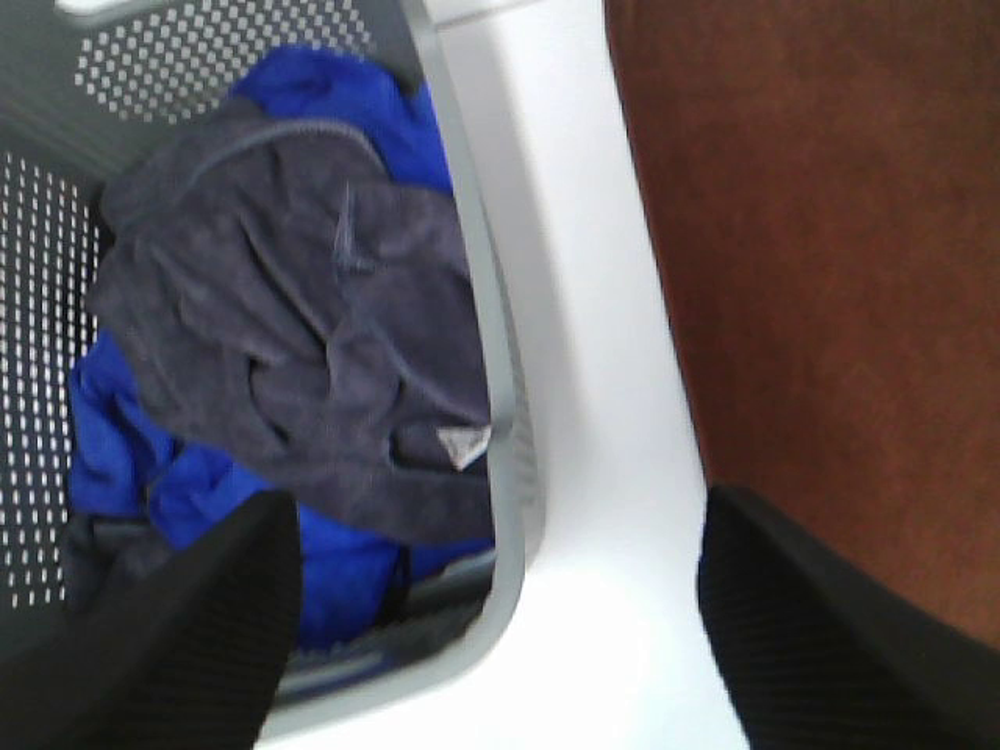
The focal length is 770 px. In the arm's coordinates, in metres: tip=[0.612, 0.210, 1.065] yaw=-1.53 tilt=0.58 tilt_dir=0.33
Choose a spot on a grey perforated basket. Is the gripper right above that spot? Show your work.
Grey perforated basket: at (96, 89)
Spot straight below the gripper: (588, 503)
Offset right in the picture ≈ -0.284 m
Offset up in the picture ≈ 0.235 m
Picture right, in the arm's axes = (cos(yaw), sin(yaw)) = (cos(-1.53), sin(-1.53)) = (0.041, -0.999)
Picture up, in the arm's axes = (-sin(yaw), cos(yaw)) = (0.999, 0.041)
Move = offset right × picture right + offset up × picture up = -0.284 × (0.041, -0.999) + 0.235 × (0.999, 0.041) = (0.223, 0.293) m
Target = tip + move = (0.612, 0.210) + (0.223, 0.293) = (0.835, 0.503) m
Distance to move = √(0.223² + 0.293²) = 0.368 m
Lined up (within 0.02 m)? 0.368 ≥ 0.02, so no
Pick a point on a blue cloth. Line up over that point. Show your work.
Blue cloth: at (300, 82)
Spot straight below the gripper: (588, 503)
Offset right in the picture ≈ -0.169 m
Offset up in the picture ≈ 0.247 m
Picture right, in the arm's axes = (cos(yaw), sin(yaw)) = (cos(-1.53), sin(-1.53)) = (0.041, -0.999)
Picture up, in the arm's axes = (-sin(yaw), cos(yaw)) = (0.999, 0.041)
Move = offset right × picture right + offset up × picture up = -0.169 × (0.041, -0.999) + 0.247 × (0.999, 0.041) = (0.240, 0.179) m
Target = tip + move = (0.612, 0.210) + (0.240, 0.179) = (0.852, 0.389) m
Distance to move = √(0.240² + 0.179²) = 0.299 m
Lined up before moving (within 0.02 m)? 0.299 ≥ 0.02, so no
